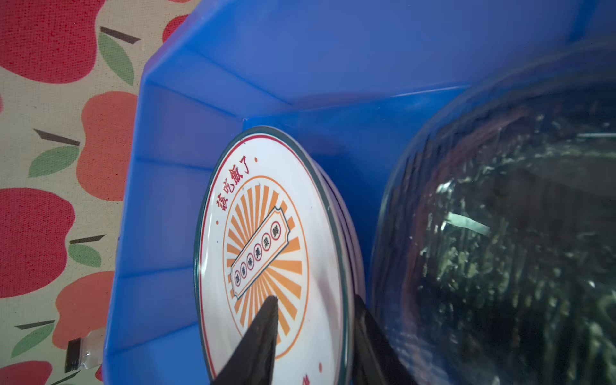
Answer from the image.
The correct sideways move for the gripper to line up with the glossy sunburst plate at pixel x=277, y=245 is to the left.
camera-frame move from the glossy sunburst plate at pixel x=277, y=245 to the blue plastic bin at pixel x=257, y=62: 0.3 in to the left, 4.0 in up and 1.0 in back
